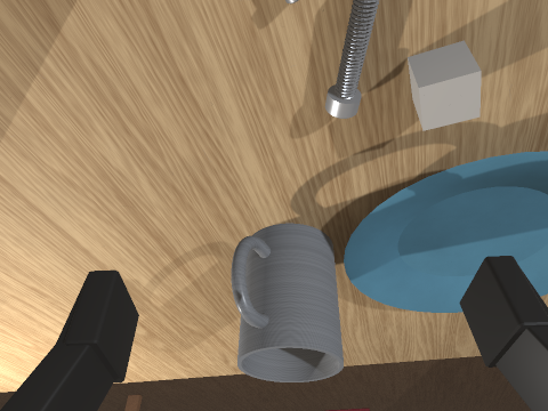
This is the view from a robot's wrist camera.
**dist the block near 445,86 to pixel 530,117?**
~9 centimetres

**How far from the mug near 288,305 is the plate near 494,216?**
~17 centimetres

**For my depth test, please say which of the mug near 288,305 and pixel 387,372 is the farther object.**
pixel 387,372

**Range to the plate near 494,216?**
~31 centimetres

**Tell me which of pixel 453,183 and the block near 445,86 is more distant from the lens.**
pixel 453,183

